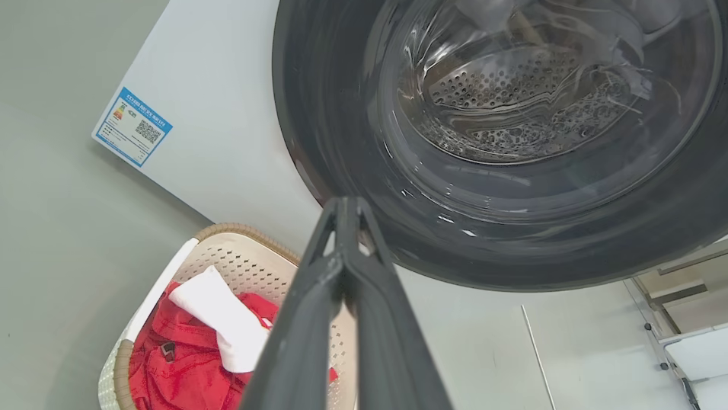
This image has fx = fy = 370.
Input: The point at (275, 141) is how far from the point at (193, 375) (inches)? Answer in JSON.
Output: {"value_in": 11.3}
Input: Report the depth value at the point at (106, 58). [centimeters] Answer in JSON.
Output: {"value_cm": 59.8}
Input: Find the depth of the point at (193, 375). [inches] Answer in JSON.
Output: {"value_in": 16.5}
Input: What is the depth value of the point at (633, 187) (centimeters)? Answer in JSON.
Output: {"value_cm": 41.0}
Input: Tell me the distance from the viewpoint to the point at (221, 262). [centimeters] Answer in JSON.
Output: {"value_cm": 46.6}
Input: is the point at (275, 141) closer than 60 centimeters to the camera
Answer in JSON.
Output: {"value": true}
